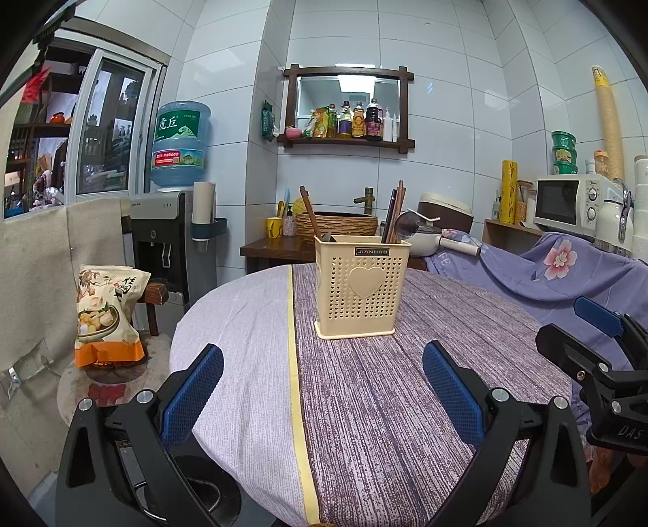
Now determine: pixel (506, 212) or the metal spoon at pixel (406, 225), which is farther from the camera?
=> Pixel (506, 212), I'd say.
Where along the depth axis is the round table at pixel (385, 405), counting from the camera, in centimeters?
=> The depth is 24.6 cm.
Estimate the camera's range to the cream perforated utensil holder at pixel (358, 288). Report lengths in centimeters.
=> Somewhere near 36.7 cm.
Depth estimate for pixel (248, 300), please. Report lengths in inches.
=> It's roughly 19.9 in from the lens.
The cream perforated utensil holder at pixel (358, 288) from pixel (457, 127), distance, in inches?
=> Somewhere around 55.0 in.
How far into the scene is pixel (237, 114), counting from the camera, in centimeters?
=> The camera is 93.7 cm from pixel (237, 114).
